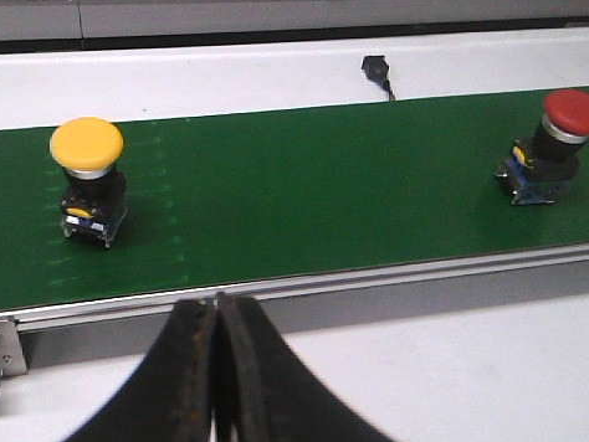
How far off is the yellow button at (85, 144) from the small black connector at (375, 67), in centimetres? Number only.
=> 37.3
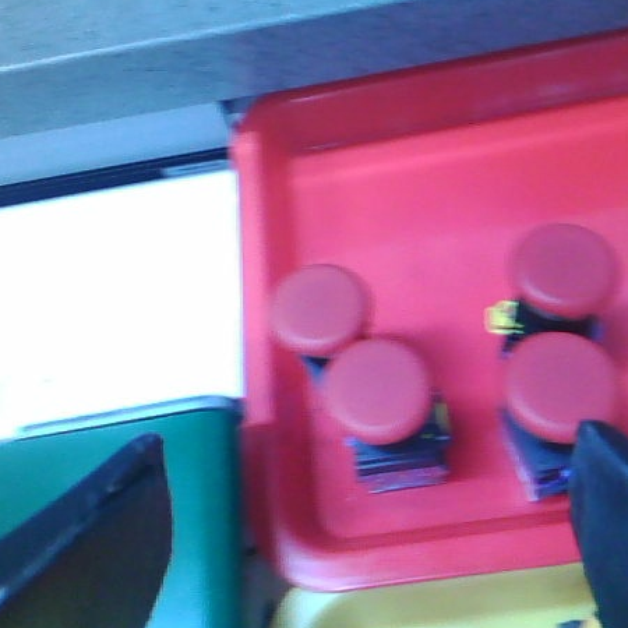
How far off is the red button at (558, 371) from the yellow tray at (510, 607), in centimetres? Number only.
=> 9.7
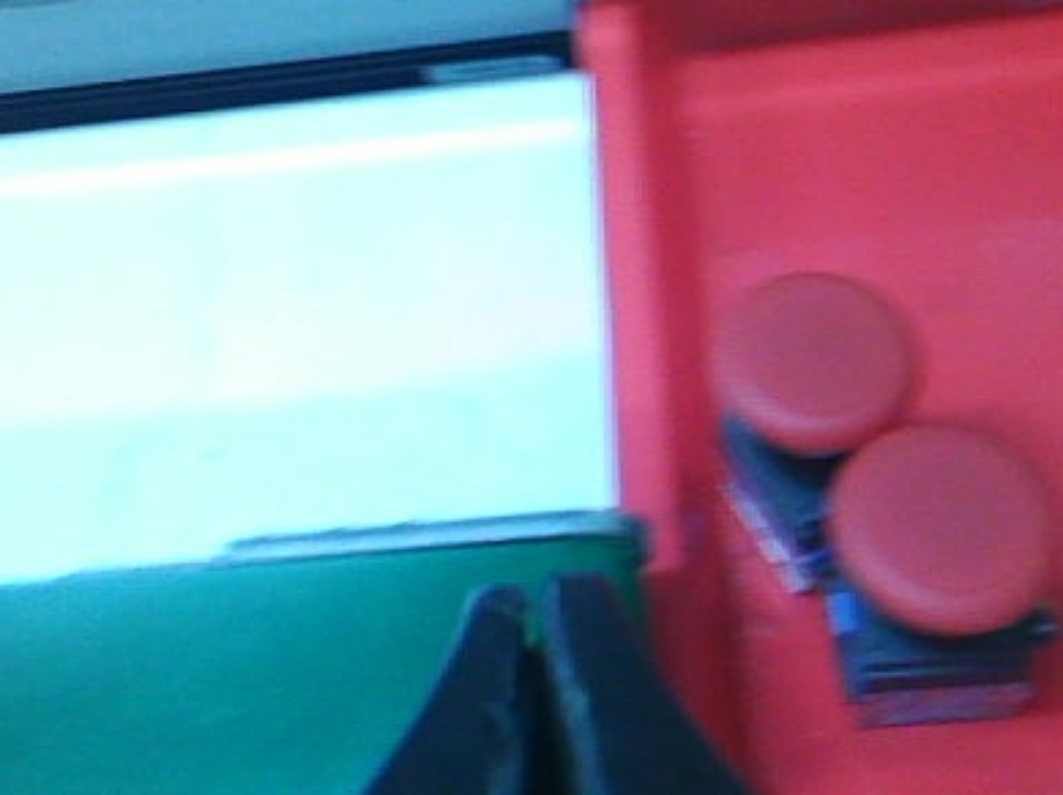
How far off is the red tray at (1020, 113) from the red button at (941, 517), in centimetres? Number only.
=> 17.2
